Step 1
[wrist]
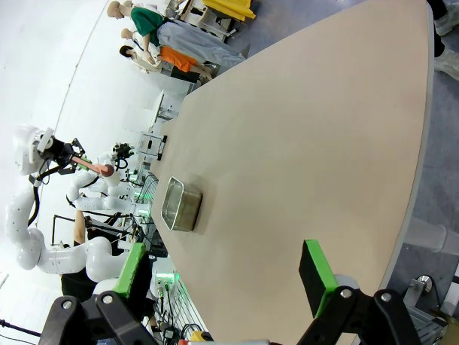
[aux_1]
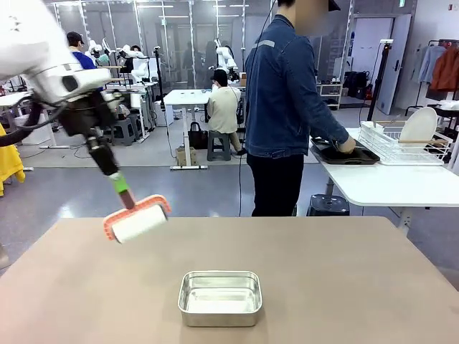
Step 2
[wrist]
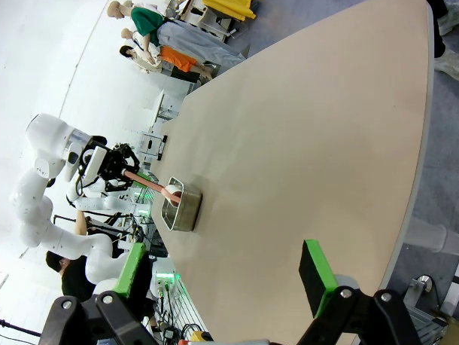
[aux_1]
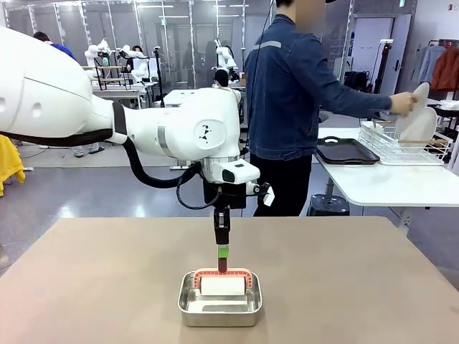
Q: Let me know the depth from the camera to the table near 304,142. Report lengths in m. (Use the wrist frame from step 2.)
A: Maybe 0.38 m.
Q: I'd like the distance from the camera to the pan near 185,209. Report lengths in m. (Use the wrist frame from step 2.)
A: I'd estimate 0.66 m.
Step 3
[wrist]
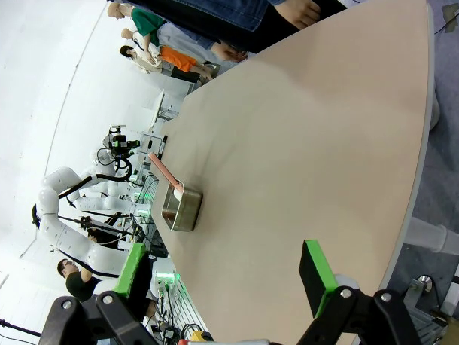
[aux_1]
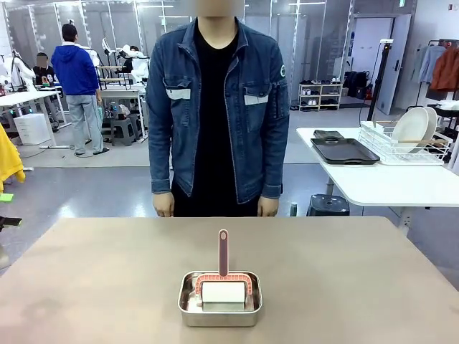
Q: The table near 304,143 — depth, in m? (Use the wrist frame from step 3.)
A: The camera is 0.38 m from the table near 304,143.
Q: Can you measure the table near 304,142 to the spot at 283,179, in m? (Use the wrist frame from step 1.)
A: Straight line: 0.07 m.
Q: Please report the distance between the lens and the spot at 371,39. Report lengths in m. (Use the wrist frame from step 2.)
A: Depth: 0.29 m.
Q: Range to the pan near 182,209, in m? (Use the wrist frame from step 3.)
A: I'd estimate 0.65 m.
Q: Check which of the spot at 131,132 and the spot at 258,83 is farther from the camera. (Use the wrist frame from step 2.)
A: Farther: the spot at 131,132
